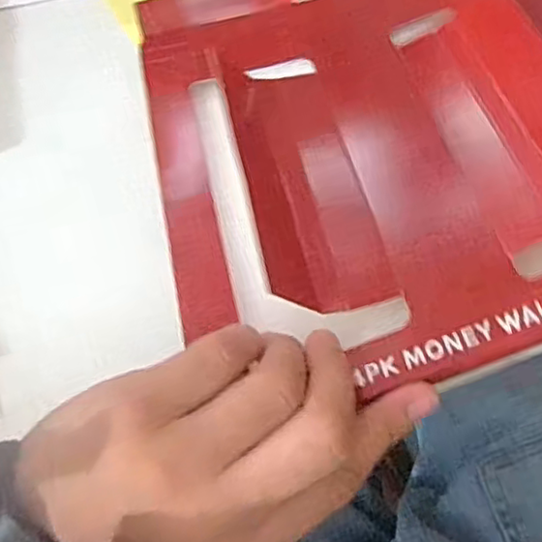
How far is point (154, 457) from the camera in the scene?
187mm

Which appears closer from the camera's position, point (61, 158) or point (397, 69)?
point (397, 69)

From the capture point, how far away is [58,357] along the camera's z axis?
0.291m

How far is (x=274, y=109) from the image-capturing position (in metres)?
0.278

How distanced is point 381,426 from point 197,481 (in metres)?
0.057

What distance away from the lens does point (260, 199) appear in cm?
24.8

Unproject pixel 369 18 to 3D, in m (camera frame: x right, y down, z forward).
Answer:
(0.048, -0.125, 0.297)

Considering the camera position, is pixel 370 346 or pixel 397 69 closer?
pixel 370 346

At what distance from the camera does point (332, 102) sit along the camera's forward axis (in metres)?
0.277

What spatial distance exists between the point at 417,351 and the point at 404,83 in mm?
126

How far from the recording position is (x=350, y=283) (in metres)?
0.227

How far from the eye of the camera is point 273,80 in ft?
0.947

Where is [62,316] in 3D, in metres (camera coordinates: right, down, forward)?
(-0.088, 0.017, 0.295)

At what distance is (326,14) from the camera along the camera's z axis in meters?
0.306

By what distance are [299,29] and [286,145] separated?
7.7cm

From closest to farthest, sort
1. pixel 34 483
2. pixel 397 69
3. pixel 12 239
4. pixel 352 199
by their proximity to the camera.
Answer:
pixel 34 483 < pixel 352 199 < pixel 397 69 < pixel 12 239

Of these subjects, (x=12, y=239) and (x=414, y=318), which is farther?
(x=12, y=239)

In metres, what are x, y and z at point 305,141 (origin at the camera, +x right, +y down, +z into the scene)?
(0.015, -0.056, 0.266)

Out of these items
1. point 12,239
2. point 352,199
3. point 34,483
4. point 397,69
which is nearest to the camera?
point 34,483

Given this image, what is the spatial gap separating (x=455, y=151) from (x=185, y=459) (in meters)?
0.150

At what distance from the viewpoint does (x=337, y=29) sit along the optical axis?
29.9 cm

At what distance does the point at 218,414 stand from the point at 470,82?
0.560ft

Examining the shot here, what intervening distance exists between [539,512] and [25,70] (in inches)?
13.92
